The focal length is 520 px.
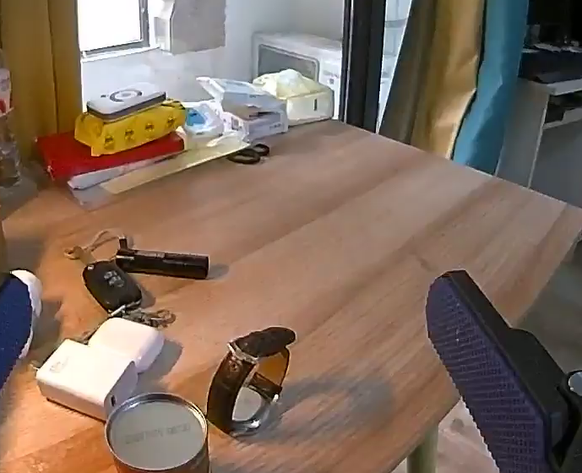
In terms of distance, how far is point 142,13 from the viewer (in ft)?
7.668

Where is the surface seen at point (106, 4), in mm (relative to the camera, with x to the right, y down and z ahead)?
(-892, -1111, 2237)

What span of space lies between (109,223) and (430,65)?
0.966 metres

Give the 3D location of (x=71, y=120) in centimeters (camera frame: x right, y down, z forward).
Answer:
(-30.5, -15.5, 66.7)

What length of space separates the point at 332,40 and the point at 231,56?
1.795 feet

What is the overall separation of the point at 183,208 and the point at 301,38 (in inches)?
89.29

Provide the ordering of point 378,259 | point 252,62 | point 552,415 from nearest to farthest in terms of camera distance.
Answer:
point 552,415 < point 378,259 < point 252,62

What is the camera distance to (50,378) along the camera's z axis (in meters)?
0.325

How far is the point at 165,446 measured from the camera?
258mm

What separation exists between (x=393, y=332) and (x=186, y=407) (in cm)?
20.1

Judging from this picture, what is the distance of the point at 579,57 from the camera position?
1.366m

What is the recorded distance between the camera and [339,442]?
33.4cm

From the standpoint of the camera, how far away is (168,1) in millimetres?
2253

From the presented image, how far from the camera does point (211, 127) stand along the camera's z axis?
2.373 feet

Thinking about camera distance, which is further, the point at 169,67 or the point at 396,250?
the point at 169,67

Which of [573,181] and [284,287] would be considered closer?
[284,287]

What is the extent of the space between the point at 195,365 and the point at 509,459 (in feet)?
1.086

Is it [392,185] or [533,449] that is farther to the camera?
[392,185]

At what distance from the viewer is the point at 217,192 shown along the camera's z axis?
61.7cm

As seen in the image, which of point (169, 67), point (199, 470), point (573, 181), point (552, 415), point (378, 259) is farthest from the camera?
point (169, 67)

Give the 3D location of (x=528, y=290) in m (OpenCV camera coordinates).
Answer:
(0.227, 0.061, 0.464)

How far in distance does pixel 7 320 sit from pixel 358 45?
4.173 feet

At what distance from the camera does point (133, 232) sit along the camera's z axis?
537 millimetres
